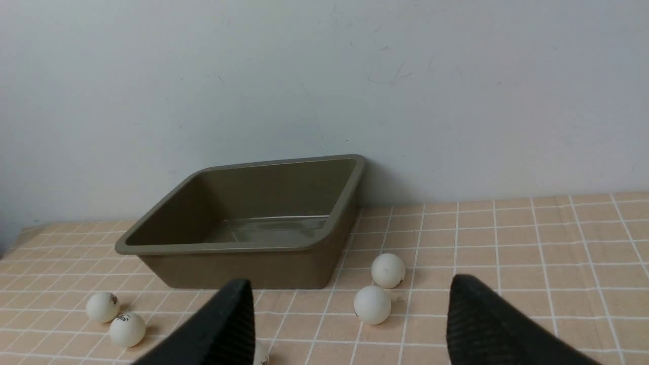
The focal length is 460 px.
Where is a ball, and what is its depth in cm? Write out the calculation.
Pixel: (372, 304)
Edges: (372, 286), (372, 324)
Apparent size = 324 − 286 = 38 px
Actual size ≈ 3.9 cm
Depth = focal length × actual size ÷ apparent size = 460 × 3.9 ÷ 38 = 47.2 cm
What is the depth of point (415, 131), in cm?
62.8
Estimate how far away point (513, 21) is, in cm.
52.3
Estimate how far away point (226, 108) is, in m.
0.694
